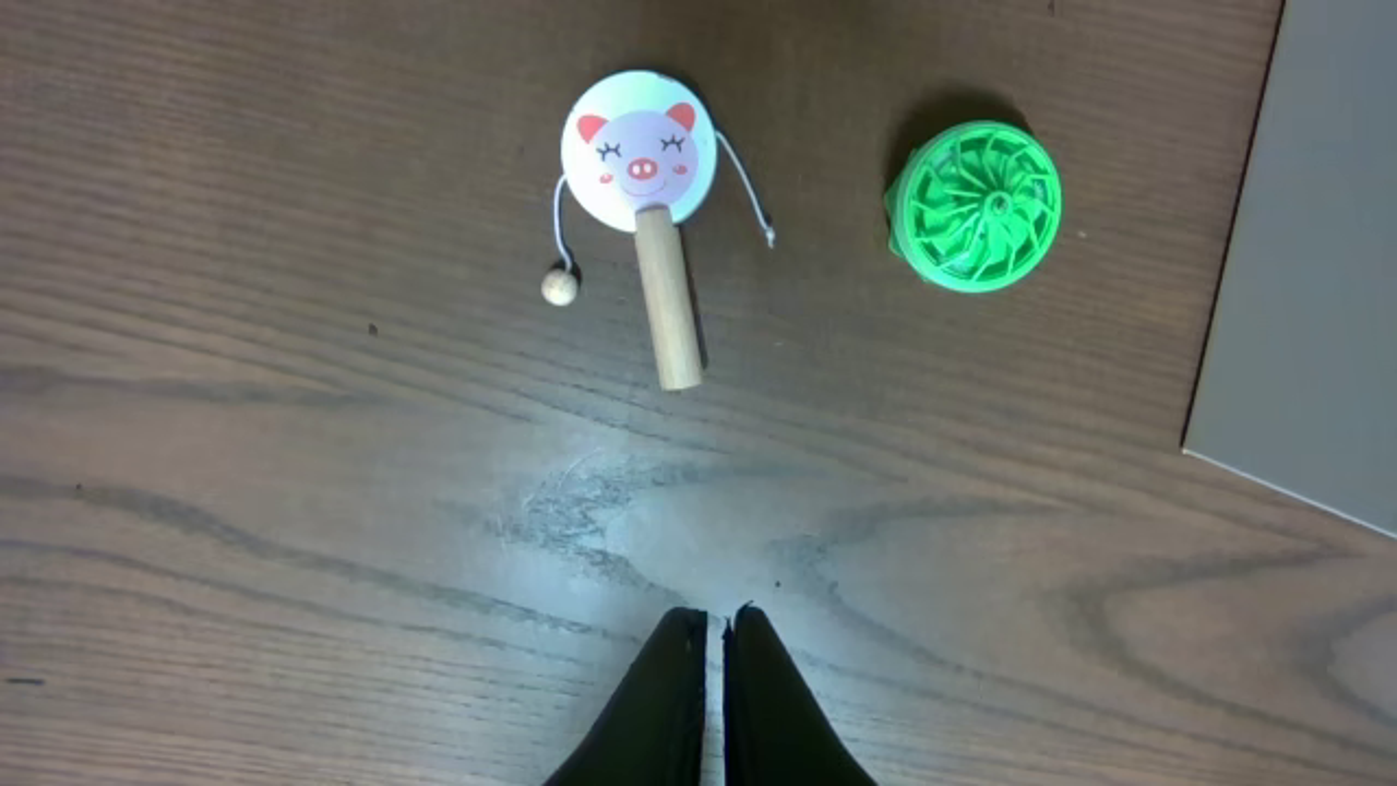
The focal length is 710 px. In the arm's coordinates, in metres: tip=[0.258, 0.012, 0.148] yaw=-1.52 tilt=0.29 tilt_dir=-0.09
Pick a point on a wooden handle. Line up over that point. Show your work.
Wooden handle: at (658, 232)
Spot straight below the gripper: (683, 410)
Error right in the image ≈ -0.009 m
Error up in the image ≈ 0.062 m
Image right, in the arm's axes = (cos(yaw), sin(yaw)) = (cos(-1.52), sin(-1.52)) = (0.051, -0.999)
Image up, in the arm's axes = (-sin(yaw), cos(yaw)) = (0.999, 0.051)
Move = error right * image right + error up * image up = -0.009 * (0.051, -0.999) + 0.062 * (0.999, 0.051) = (0.061, 0.012) m
Target = tip + move = (0.258, 0.012) + (0.061, 0.012) = (0.319, 0.024) m
Distance to move = sqrt(0.061^2 + 0.012^2) = 0.062 m
Lined up before moving (within 0.02 m)? 0.062 >= 0.02, so no
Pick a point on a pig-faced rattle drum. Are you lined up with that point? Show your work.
Pig-faced rattle drum: at (642, 140)
Spot straight below the gripper: (683, 410)
Error right in the image ≈ -0.013 m
Error up in the image ≈ 0.090 m
Image right, in the arm's axes = (cos(yaw), sin(yaw)) = (cos(-1.52), sin(-1.52)) = (0.051, -0.999)
Image up, in the arm's axes = (-sin(yaw), cos(yaw)) = (0.999, 0.051)
Move = error right * image right + error up * image up = -0.013 * (0.051, -0.999) + 0.090 * (0.999, 0.051) = (0.089, 0.018) m
Target = tip + move = (0.258, 0.012) + (0.089, 0.018) = (0.347, 0.030) m
Distance to move = sqrt(0.089^2 + 0.018^2) = 0.091 m
Lined up (within 0.02 m)? 0.091 >= 0.02, so no
